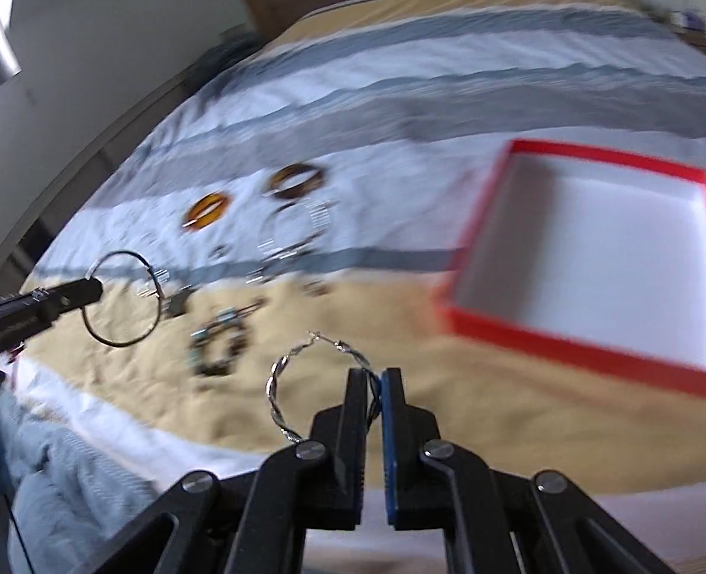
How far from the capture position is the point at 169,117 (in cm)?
97.3

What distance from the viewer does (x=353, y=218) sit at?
362mm

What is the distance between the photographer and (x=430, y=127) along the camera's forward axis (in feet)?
1.43

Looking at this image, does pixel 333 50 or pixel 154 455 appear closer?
pixel 154 455

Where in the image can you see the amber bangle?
(209, 210)

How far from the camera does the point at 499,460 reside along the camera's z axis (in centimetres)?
18.2

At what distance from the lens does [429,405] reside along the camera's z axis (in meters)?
0.22

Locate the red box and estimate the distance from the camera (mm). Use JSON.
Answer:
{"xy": [588, 347], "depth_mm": 168}

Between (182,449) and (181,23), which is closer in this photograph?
(182,449)

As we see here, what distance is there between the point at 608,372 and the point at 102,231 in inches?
31.38

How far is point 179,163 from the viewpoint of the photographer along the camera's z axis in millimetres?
697

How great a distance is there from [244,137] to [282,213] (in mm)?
346

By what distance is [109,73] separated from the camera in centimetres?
123.5

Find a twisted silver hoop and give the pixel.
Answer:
(285,394)

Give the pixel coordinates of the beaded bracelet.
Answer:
(222, 350)

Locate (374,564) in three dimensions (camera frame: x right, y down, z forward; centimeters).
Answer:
(0.9, 15.4, 16.0)

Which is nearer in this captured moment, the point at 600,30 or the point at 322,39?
the point at 600,30

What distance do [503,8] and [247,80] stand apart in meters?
0.93

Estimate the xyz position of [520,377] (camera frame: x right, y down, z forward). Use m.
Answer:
(0.103, 0.056, 0.204)

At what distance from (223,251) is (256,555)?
0.40 metres

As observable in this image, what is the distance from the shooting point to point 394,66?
2.172ft
